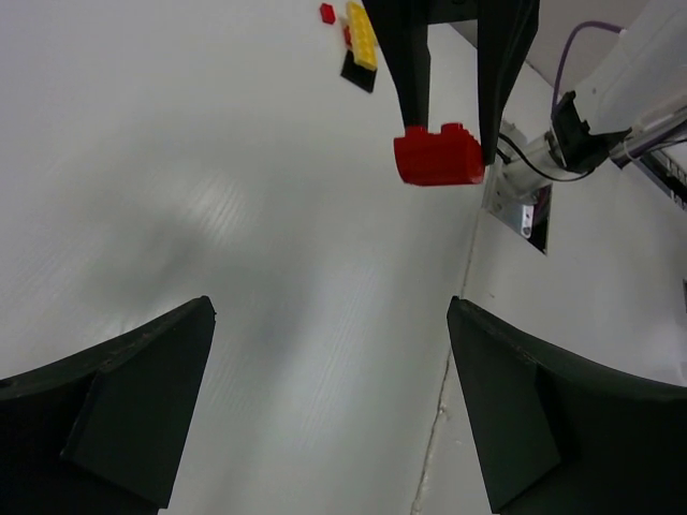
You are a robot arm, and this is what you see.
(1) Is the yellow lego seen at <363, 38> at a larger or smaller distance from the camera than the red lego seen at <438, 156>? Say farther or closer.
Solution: farther
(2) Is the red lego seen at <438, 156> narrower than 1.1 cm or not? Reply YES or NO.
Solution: NO
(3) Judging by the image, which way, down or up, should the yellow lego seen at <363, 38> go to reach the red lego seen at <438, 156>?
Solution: down
